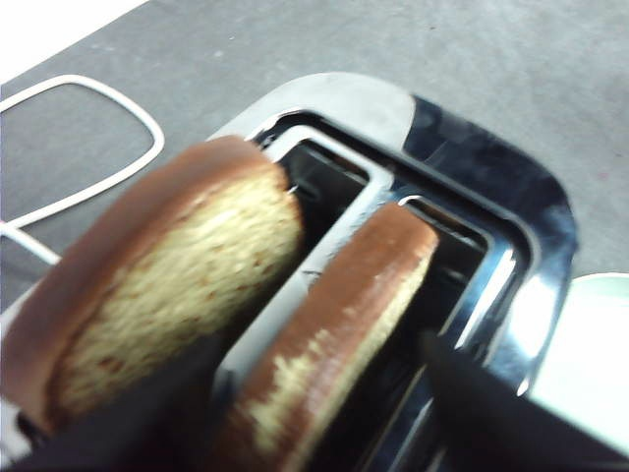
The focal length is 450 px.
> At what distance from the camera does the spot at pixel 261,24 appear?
534 mm.
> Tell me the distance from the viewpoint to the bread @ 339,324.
104 mm.
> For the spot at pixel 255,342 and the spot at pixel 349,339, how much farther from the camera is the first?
47 mm.
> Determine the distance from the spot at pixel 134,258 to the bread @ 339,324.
55 mm.
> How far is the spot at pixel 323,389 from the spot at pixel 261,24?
527 mm.
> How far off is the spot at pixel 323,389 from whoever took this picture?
98 mm.
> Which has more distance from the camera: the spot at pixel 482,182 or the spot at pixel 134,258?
The spot at pixel 482,182.
